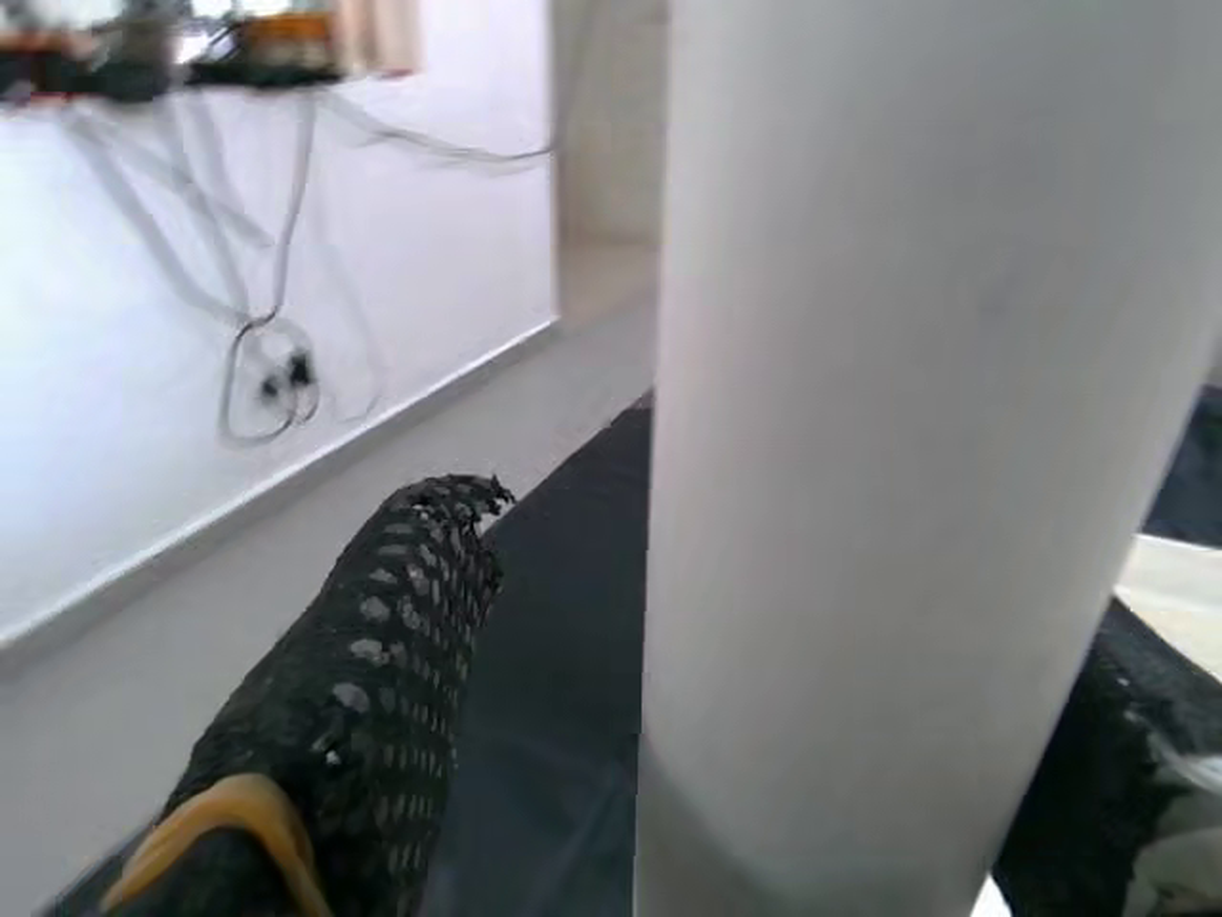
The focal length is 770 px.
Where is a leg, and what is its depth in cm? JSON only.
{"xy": [898, 440], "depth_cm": 4.8}
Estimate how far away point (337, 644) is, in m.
0.063
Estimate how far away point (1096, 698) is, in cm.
6.0
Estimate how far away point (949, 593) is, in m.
0.051
